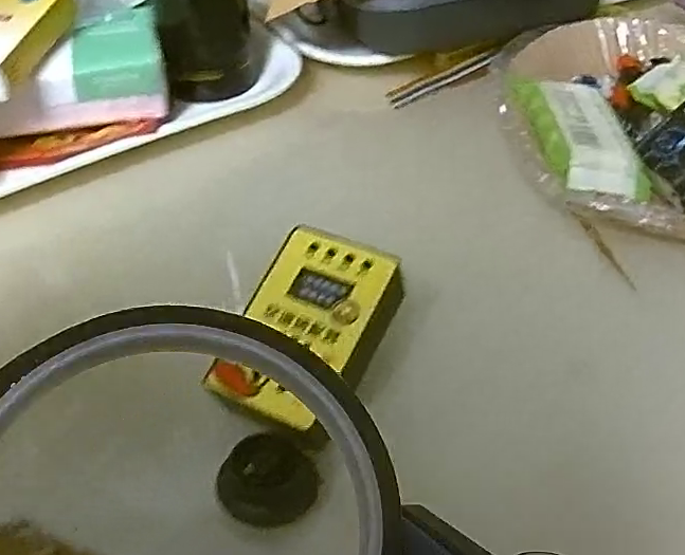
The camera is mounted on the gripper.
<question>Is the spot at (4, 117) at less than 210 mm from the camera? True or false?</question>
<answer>False.</answer>
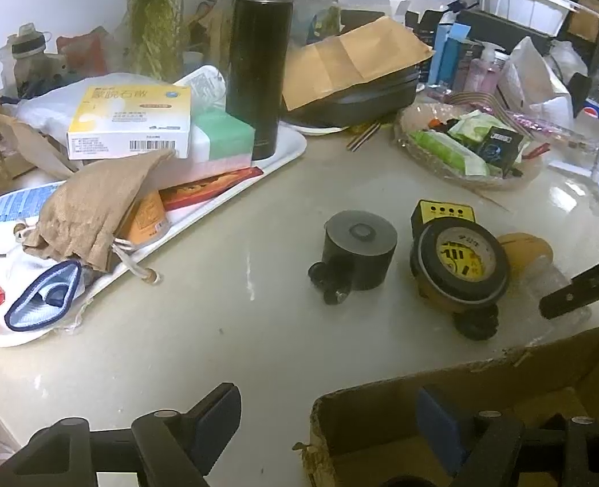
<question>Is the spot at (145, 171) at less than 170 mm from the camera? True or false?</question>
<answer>False.</answer>
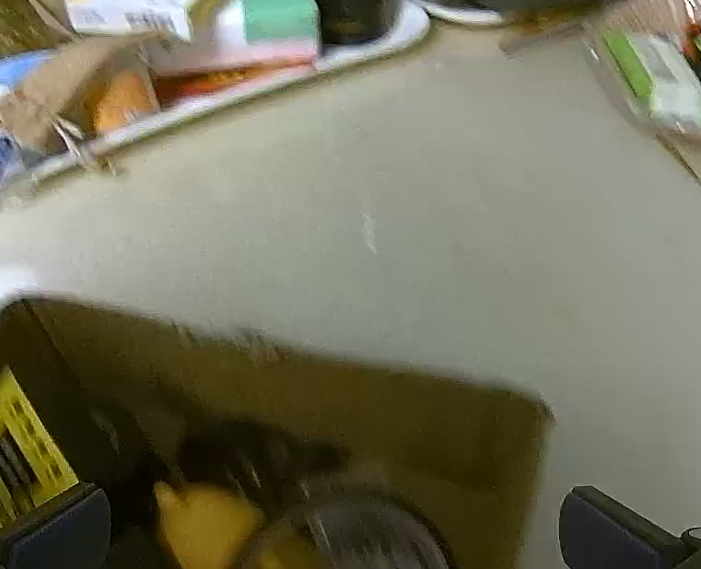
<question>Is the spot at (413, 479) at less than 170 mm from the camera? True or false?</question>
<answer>False.</answer>
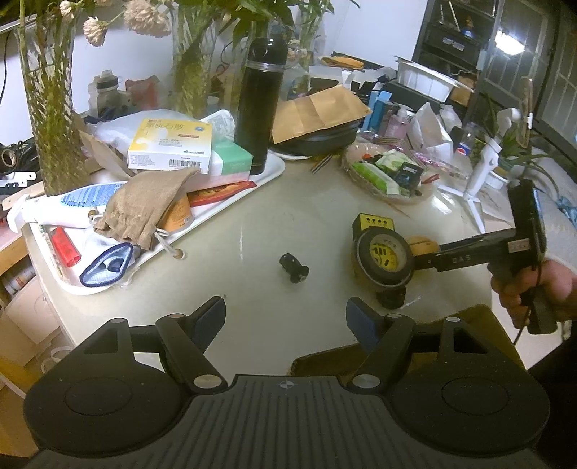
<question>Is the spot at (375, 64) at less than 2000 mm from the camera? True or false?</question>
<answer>True.</answer>
